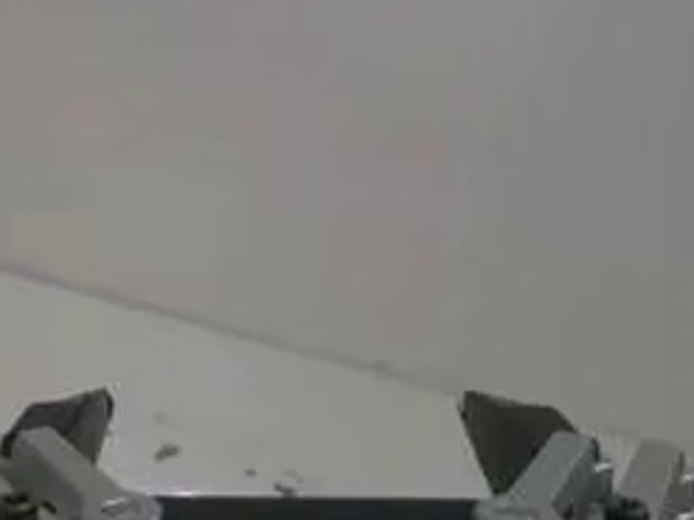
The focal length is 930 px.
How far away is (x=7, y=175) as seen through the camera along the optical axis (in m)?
0.569

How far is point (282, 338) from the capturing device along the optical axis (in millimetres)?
558

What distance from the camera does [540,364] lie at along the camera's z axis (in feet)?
1.744

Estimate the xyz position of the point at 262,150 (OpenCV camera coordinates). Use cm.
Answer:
(-5.0, -6.3, 53.2)

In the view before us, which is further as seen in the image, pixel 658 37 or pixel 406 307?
pixel 406 307

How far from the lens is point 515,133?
0.502 meters

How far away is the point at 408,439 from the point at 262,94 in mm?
205

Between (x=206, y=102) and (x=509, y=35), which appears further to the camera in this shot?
(x=206, y=102)

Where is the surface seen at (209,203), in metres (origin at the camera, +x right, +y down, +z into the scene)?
(-0.083, -0.034, 0.547)

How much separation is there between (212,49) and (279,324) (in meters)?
0.166

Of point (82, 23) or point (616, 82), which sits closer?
point (616, 82)

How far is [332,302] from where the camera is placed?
0.547 metres

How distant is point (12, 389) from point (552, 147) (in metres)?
0.300

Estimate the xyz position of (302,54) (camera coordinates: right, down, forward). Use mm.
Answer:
(-26, -114, 514)

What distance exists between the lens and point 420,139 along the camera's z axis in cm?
51.3

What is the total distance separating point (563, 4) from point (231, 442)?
10.78 inches

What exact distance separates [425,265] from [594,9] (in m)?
0.161

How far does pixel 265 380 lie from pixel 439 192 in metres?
0.139

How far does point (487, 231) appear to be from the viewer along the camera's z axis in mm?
519

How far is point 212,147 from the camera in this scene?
538 millimetres

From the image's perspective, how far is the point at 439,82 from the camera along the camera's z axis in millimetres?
503
